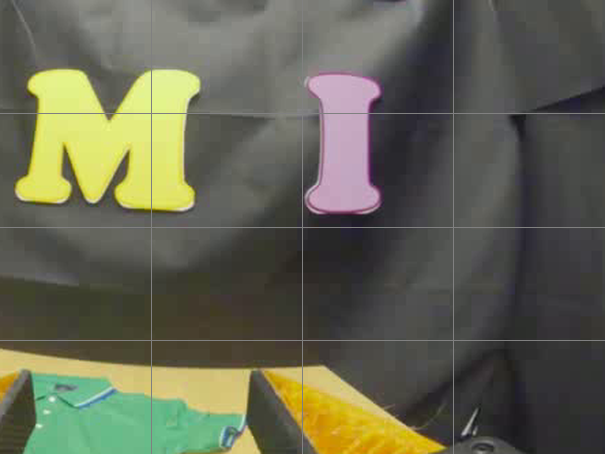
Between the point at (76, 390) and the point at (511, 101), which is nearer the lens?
the point at (76, 390)
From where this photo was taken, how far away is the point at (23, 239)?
0.706 m
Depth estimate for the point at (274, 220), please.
0.827 m
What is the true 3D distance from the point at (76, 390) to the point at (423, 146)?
0.844 m
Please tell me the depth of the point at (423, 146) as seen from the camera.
0.900 m
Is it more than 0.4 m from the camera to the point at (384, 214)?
yes
